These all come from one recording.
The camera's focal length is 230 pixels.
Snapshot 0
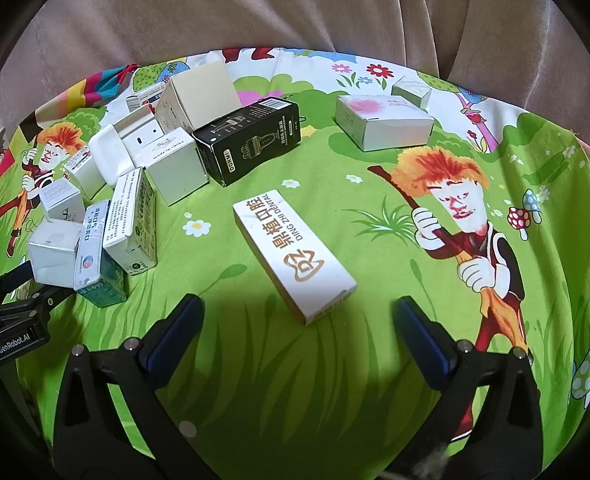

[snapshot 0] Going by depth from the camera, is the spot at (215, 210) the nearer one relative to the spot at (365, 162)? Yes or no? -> Yes
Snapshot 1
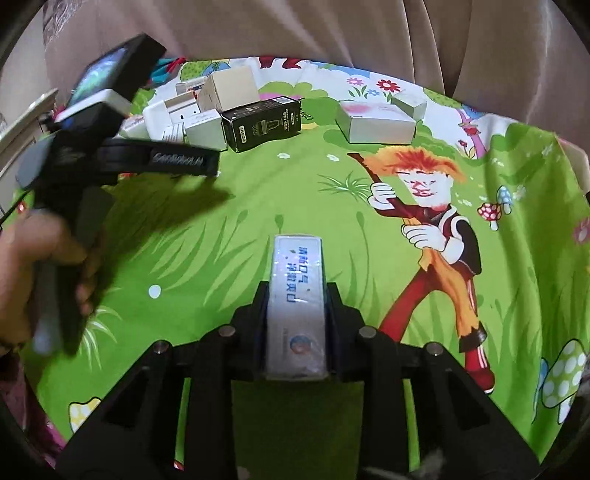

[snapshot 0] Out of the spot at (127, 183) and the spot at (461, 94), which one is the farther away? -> The spot at (461, 94)
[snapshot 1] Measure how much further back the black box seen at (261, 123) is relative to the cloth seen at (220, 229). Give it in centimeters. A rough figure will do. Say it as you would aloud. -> Six centimetres
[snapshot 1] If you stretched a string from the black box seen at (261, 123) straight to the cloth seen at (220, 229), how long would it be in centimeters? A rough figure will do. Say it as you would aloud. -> Thirteen centimetres
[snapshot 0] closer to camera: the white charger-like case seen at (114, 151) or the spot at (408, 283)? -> The spot at (408, 283)
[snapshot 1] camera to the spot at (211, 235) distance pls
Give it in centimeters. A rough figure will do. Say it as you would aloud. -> Fifteen centimetres
